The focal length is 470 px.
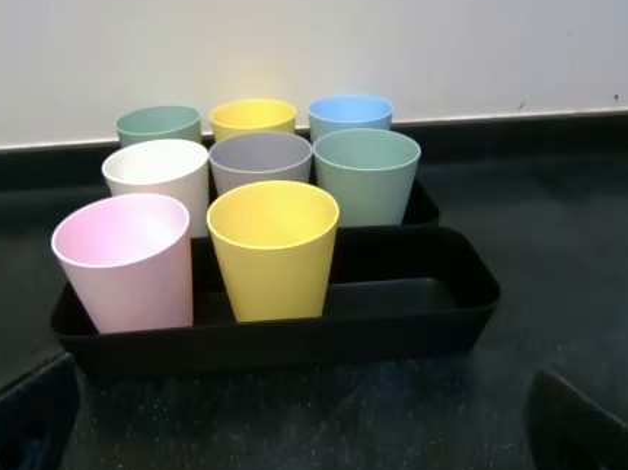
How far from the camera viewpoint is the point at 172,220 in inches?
11.56

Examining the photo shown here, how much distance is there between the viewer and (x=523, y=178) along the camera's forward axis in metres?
0.51

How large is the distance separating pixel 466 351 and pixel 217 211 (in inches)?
7.05

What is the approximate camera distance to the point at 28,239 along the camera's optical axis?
41.0cm

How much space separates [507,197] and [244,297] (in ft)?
1.03

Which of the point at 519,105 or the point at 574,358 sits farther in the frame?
the point at 519,105

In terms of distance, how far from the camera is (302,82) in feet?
1.62

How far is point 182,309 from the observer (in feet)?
0.93

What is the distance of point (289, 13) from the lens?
0.46 metres

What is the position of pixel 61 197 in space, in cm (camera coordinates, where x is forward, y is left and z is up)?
(47.8, 26.6, 4.0)

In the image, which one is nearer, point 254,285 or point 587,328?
point 254,285

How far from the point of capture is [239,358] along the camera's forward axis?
28.1cm

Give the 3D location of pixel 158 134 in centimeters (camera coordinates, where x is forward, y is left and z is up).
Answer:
(38.5, 13.0, 8.4)

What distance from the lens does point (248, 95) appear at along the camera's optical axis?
48.9 centimetres

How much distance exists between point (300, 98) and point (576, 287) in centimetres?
31.1

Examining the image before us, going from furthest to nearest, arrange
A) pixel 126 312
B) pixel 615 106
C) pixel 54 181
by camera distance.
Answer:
pixel 615 106 > pixel 54 181 > pixel 126 312

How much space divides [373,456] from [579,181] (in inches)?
15.59

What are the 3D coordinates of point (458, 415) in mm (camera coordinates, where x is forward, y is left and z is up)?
(265, -79, -100)

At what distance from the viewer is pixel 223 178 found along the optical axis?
1.125 feet

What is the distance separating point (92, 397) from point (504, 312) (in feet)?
0.90

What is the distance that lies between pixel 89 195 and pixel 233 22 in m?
0.23

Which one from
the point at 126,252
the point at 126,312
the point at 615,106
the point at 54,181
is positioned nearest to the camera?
the point at 126,312

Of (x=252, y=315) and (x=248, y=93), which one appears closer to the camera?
(x=252, y=315)
